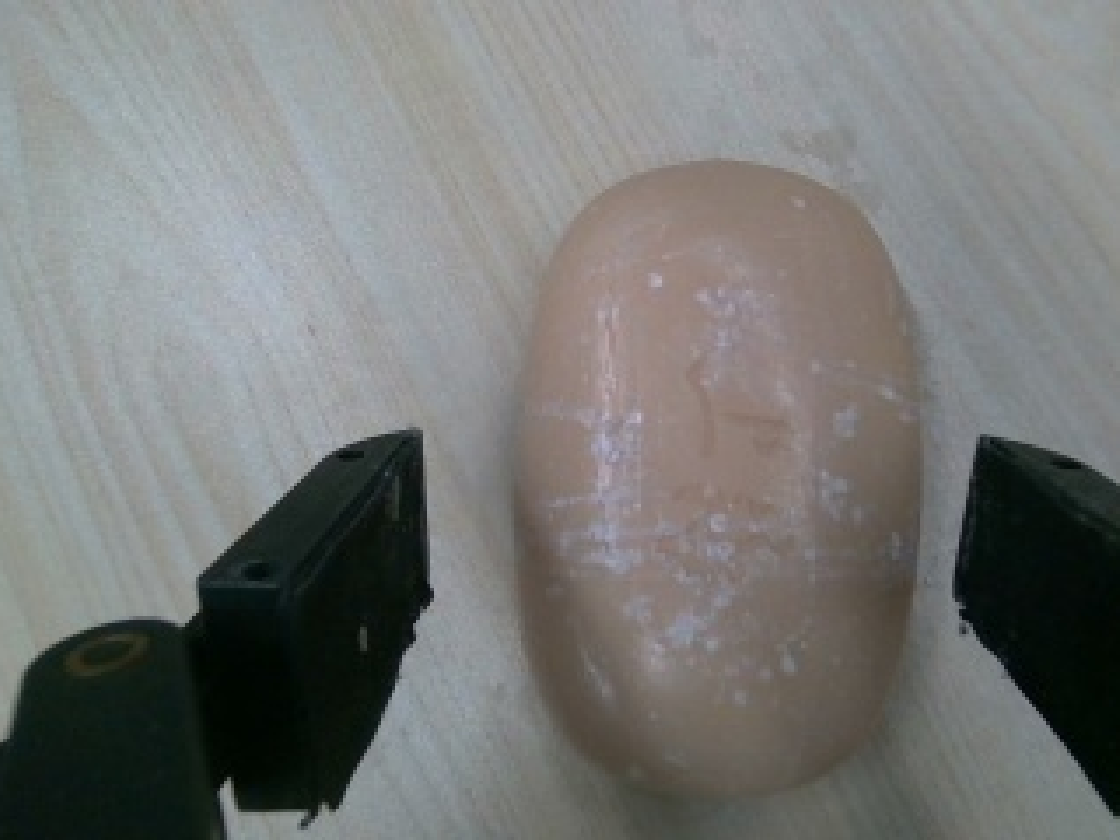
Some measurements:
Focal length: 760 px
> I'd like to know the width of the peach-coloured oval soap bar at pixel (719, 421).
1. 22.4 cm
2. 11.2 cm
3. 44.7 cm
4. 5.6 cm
4
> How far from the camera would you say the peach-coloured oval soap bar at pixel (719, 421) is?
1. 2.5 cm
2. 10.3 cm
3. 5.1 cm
2
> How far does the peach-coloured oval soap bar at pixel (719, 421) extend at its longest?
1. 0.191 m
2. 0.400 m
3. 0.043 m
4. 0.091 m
4
